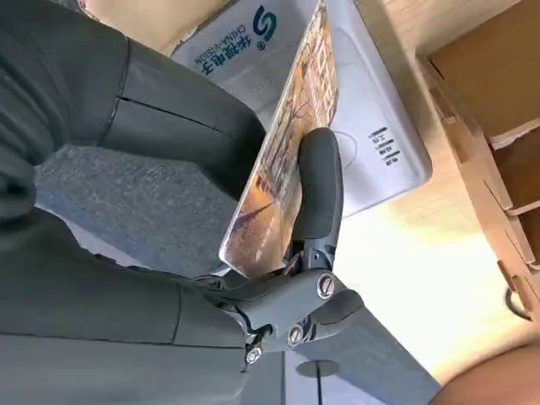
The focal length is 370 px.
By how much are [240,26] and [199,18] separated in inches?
1.03

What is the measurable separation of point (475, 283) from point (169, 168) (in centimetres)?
103.6

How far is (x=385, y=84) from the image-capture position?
15.1 cm

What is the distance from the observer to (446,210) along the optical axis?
0.245m

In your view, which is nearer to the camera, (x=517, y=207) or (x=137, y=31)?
(x=517, y=207)

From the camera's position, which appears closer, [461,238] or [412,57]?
[412,57]

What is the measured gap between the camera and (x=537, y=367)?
0.387m

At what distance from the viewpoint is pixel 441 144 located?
0.205 m

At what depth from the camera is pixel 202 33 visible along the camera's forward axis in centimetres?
14.8

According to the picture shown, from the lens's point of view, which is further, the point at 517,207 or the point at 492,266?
the point at 492,266

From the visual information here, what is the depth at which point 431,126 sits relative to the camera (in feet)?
0.644

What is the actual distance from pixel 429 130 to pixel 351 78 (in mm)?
76

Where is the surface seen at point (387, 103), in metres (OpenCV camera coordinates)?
(0.051, -0.043, 0.156)

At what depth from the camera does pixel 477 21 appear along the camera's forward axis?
0.517 ft

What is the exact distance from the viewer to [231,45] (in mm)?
149

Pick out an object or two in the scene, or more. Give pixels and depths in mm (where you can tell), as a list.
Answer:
- printed card (287, 161)
- sensor (369, 136): 167 mm

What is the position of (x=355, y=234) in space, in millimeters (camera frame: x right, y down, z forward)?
(63, 24, 263)
